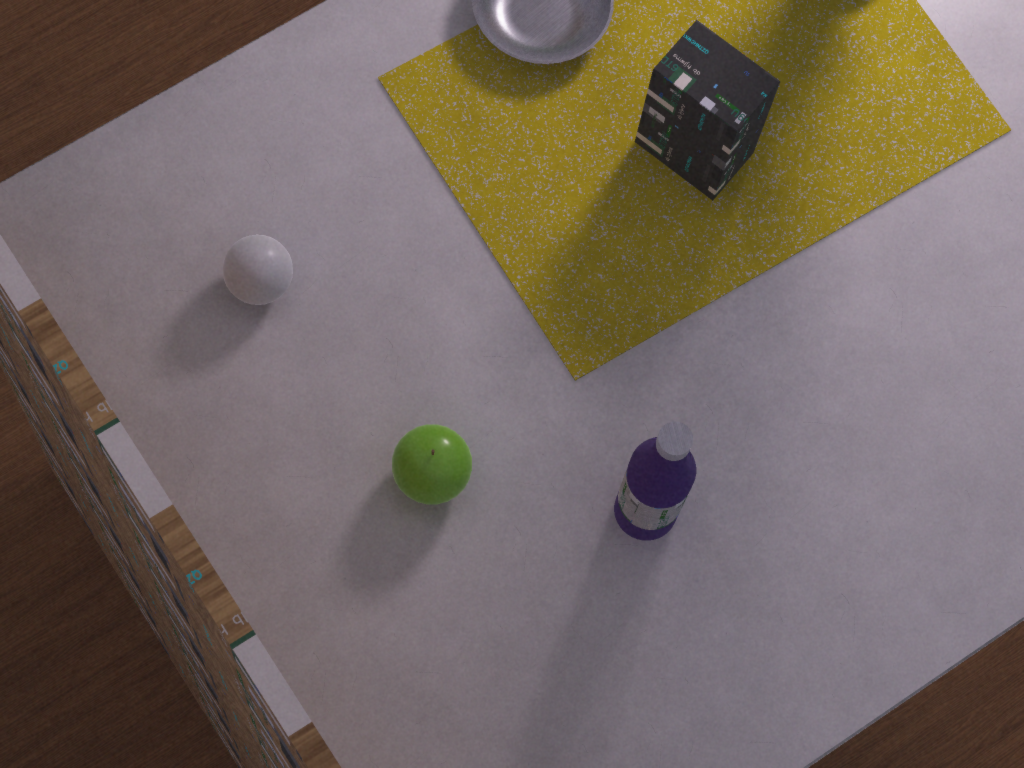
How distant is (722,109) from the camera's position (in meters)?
2.103

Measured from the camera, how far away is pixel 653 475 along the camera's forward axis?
198.7 cm

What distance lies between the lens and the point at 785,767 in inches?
81.97

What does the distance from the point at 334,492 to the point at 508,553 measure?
17.3 cm

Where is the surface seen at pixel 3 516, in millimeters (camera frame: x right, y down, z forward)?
(-673, 175, 3018)

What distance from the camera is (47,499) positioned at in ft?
9.935

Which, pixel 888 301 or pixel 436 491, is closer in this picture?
pixel 436 491

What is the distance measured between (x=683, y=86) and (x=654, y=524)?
15.95 inches

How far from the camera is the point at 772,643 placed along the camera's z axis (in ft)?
6.948

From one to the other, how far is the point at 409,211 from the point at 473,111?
0.124m

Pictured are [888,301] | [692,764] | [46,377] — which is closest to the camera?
[46,377]

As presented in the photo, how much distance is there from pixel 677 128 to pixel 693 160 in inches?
1.80

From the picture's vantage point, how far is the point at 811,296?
2229 millimetres

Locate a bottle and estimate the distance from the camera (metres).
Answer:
(656, 483), 1.992 metres

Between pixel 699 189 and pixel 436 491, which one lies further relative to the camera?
pixel 699 189

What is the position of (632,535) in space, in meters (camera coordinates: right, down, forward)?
(0.113, 0.142, 2.137)

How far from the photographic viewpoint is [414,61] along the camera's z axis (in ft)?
7.489

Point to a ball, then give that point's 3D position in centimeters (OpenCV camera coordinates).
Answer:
[257, 269], at (-23.9, -10.7, 213.7)

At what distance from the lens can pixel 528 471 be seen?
2157mm
